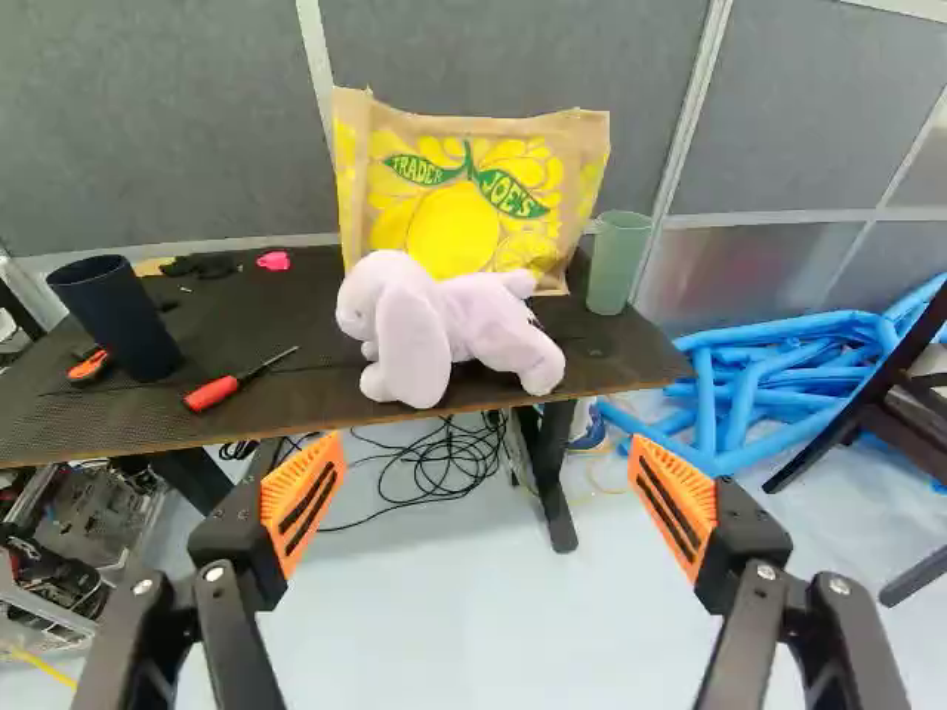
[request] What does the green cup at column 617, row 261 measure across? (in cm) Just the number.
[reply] 7.8
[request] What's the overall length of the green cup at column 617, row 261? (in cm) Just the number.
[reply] 18.0
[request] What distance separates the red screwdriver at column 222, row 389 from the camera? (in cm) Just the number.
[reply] 49.6
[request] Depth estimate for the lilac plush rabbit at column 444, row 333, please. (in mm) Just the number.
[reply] 434
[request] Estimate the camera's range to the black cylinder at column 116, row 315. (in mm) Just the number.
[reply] 458
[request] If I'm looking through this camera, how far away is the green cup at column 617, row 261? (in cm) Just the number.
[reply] 60.0
